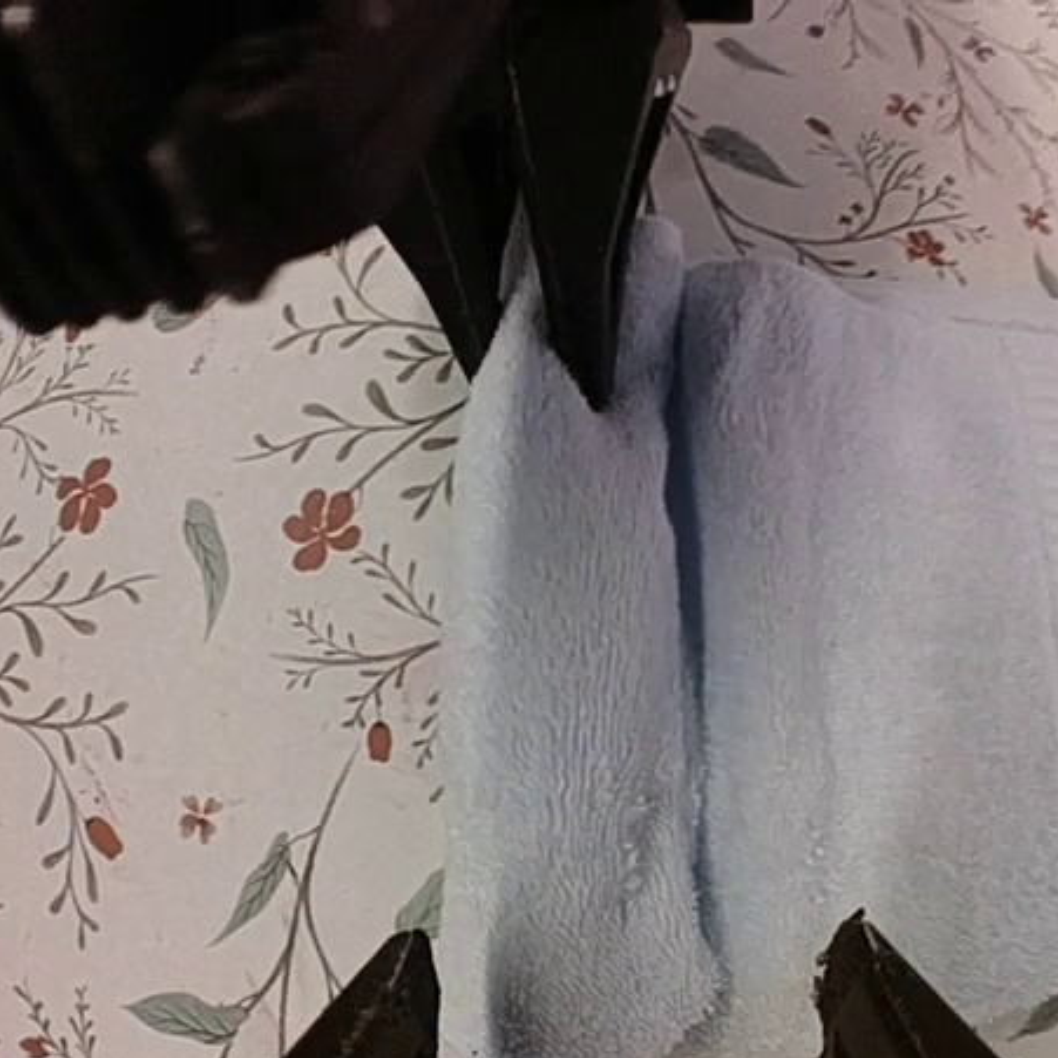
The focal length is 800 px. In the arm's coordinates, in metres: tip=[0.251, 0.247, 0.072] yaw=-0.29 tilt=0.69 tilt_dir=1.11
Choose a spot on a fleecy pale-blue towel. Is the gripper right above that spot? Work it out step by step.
Fleecy pale-blue towel: pixel (979, 714)
Spot straight below the gripper: (606, 923)
Error right in the image ~ 0.087 m
Error up in the image ~ 0.033 m
Image right, in the arm's axes = (cos(yaw), sin(yaw)) = (cos(-0.29), sin(-0.29)) = (0.958, -0.286)
Image up, in the arm's axes = (-sin(yaw), cos(yaw)) = (0.286, 0.958)
Move = error right * image right + error up * image up = 0.087 * (0.958, -0.286) + 0.033 * (0.286, 0.958) = (0.093, 0.007) m
Goal = tip + move = (0.251, 0.247) + (0.093, 0.007) = (0.344, 0.254) m
Distance to move = sqrt(0.093**2 + 0.007**2) = 0.093 m
Lined up (within 0.02 m)? 0.093 >= 0.02, so no
